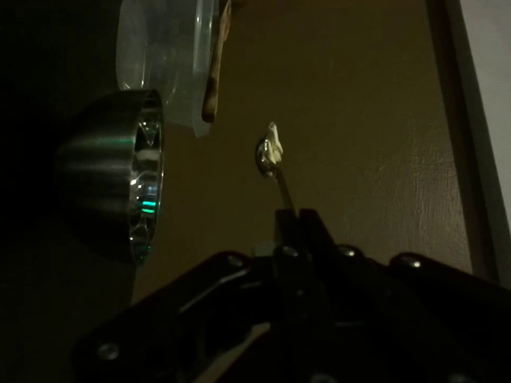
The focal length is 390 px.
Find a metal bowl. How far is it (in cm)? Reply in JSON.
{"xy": [109, 153], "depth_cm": 22.3}
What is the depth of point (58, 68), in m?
0.25
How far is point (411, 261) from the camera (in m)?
0.12
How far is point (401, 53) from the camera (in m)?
0.72
